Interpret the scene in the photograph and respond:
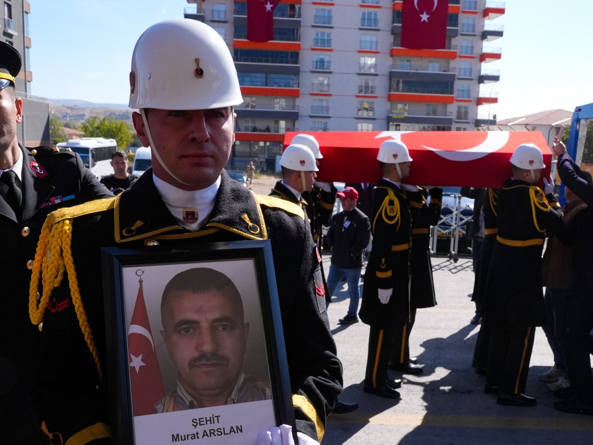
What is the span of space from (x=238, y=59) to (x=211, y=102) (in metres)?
50.7

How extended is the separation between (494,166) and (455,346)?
2.40 metres

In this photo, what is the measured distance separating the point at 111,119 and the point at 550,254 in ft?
216

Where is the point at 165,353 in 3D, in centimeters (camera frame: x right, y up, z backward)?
(-30, -30, -126)

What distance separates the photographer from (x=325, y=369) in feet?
5.01

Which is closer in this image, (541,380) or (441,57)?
(541,380)

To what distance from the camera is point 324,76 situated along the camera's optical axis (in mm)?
51979

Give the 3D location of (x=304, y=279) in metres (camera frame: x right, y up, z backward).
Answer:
(0.02, -0.16, -1.56)

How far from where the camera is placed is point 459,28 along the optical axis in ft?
169

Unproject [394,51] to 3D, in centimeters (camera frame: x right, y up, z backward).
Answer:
(901, 1573, -5105)

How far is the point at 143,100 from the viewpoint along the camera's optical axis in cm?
142

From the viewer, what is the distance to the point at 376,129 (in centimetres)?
5135

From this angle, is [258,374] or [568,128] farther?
[568,128]

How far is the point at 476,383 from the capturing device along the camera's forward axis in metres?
5.49

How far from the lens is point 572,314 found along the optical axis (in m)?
4.78

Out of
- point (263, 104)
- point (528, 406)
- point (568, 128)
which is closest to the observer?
point (528, 406)

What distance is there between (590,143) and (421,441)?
3.71 meters

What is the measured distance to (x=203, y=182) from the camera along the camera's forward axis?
4.77 ft

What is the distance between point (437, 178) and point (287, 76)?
47425mm

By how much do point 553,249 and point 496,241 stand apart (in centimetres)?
52

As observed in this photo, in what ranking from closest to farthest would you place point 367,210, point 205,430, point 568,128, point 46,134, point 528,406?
point 205,430, point 528,406, point 367,210, point 568,128, point 46,134

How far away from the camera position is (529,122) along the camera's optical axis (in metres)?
19.8

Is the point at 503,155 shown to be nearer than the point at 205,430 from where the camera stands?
No
